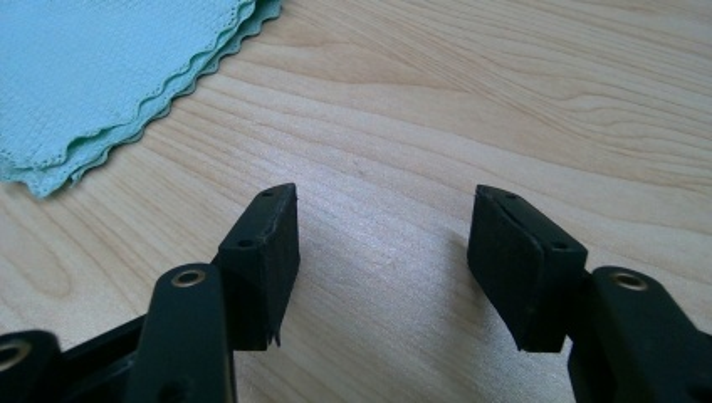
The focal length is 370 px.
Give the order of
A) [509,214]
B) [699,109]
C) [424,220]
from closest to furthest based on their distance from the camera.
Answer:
[509,214] → [424,220] → [699,109]

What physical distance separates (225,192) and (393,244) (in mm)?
57

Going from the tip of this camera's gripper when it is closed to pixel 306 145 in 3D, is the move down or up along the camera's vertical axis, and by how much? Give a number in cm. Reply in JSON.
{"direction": "up", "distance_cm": 2.6}

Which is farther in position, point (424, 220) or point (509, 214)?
point (424, 220)

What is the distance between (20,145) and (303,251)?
11.0 cm

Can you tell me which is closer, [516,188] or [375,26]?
[516,188]

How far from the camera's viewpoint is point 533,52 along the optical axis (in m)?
0.154

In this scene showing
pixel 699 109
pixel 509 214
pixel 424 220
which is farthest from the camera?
pixel 699 109

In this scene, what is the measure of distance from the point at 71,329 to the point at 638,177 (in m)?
0.180

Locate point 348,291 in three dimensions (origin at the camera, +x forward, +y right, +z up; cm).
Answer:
(10.3, -0.2, -2.5)

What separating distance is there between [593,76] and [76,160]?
0.197 metres

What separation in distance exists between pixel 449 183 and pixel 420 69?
0.055 meters

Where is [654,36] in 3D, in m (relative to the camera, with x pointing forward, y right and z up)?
(0.160, 0.132, 0.073)

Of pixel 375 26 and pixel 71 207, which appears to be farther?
pixel 375 26

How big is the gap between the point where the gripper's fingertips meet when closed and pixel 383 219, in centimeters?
0.2

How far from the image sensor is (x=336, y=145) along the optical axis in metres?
0.129

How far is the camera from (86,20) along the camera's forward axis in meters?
0.162

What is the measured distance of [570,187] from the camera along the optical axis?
0.121 m

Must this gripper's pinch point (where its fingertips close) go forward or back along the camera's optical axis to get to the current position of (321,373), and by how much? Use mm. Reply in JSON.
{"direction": "back", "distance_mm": 20}

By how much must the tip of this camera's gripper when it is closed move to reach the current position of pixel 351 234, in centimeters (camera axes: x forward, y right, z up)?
(0.0, -1.0, -0.4)

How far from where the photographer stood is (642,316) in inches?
2.20

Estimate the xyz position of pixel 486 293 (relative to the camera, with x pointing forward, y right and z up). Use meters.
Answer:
(0.095, 0.034, -0.024)

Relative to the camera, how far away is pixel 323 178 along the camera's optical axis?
0.122m

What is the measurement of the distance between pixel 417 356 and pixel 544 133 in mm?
92

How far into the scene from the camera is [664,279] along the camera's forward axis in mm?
105

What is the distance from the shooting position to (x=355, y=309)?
10.1cm

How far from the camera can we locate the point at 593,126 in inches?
5.26
